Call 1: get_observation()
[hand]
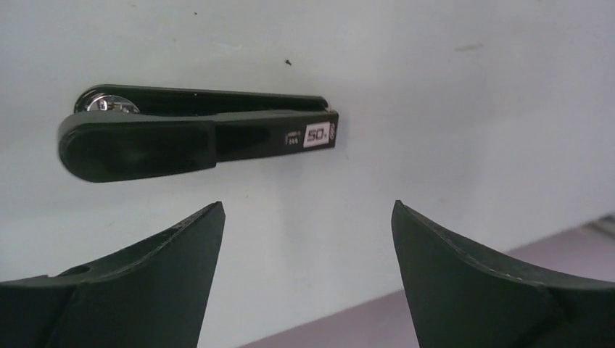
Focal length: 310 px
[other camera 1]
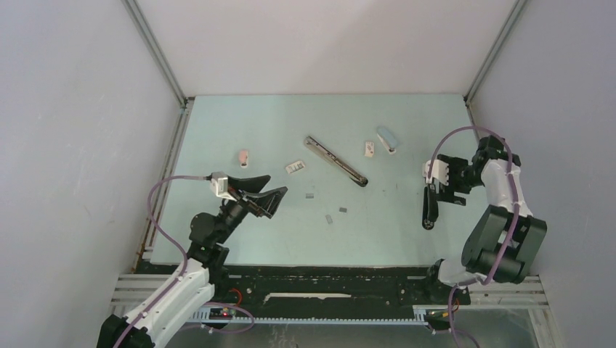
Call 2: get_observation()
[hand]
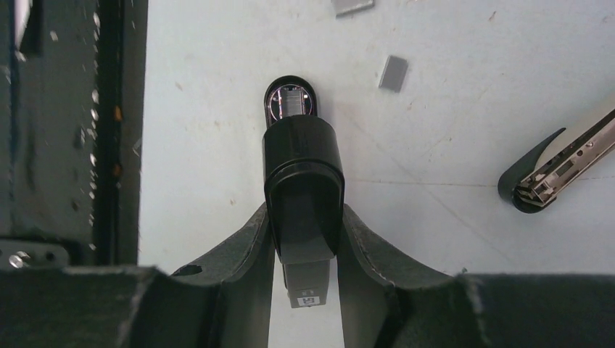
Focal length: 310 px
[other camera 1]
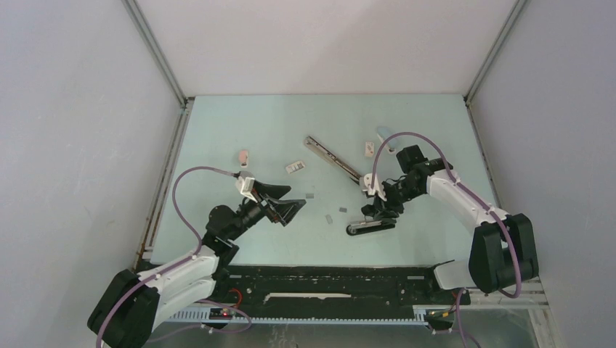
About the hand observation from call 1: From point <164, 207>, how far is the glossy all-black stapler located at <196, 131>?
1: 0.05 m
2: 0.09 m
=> 2
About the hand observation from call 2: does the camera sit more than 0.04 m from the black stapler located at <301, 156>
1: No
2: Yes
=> 2
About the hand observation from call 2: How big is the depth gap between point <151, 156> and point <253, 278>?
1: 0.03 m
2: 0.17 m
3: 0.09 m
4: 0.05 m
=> 2
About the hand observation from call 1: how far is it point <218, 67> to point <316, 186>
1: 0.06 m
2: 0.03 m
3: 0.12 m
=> 3
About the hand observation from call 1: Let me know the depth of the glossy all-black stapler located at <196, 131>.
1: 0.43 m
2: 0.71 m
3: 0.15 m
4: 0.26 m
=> 3
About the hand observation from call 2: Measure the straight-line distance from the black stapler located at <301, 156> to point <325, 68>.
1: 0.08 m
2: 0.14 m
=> 2
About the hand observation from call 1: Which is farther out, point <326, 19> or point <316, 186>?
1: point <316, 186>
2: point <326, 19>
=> 1
